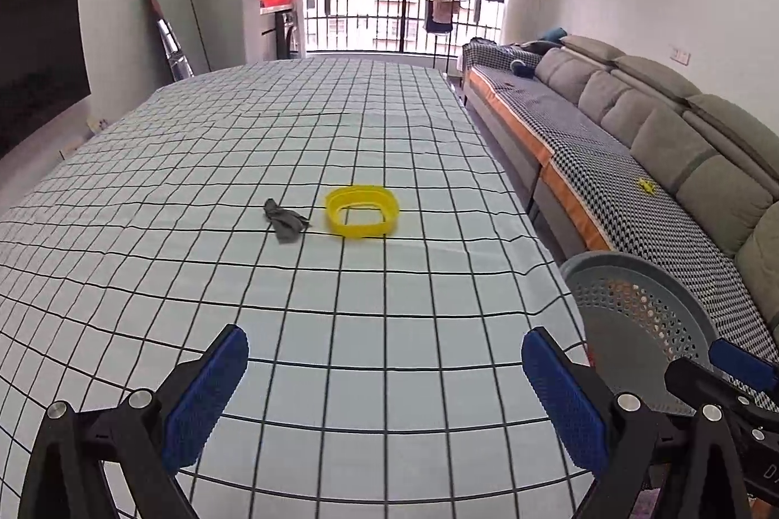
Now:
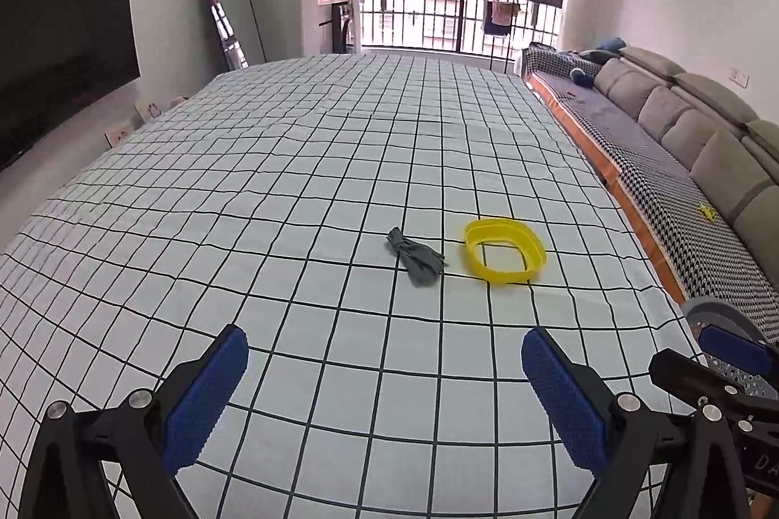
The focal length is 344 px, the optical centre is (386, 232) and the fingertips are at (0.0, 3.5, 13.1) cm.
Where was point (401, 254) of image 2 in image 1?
[272, 219]
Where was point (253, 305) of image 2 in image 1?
[157, 267]
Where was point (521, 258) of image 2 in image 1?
[381, 217]
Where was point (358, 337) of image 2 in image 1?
[227, 283]
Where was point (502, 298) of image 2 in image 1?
[354, 249]
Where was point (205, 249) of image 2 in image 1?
[128, 230]
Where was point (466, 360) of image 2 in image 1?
[311, 298]
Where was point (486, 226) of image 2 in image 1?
[350, 193]
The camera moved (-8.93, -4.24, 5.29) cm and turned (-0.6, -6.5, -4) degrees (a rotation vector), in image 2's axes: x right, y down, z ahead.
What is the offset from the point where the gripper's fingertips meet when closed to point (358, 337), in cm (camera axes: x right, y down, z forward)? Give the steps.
In image 1: (227, 283)
Lens distortion: too large to triangulate
Depth ~ 23.8 cm
Right of the camera ~ -2.0 cm
Down from the camera ~ 7.5 cm
Offset = (right, down, depth) - fingertips = (-2.0, 7.5, 23.8) - (0.0, 3.5, 13.1) = (-2.0, 4.0, 10.7) cm
Is that point where the fingertips would close? no
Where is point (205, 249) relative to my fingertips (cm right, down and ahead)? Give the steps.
In image 1: (128, 230)
Lens distortion: too large to triangulate
Depth ~ 30.1 cm
Right of the camera ~ -17.6 cm
Down from the camera ~ 1.6 cm
Offset = (right, down, depth) - fingertips = (-17.6, 1.6, 30.1) - (0.0, 3.5, 13.1) = (-17.6, -1.9, 17.0) cm
Is that point where the fingertips would close? no
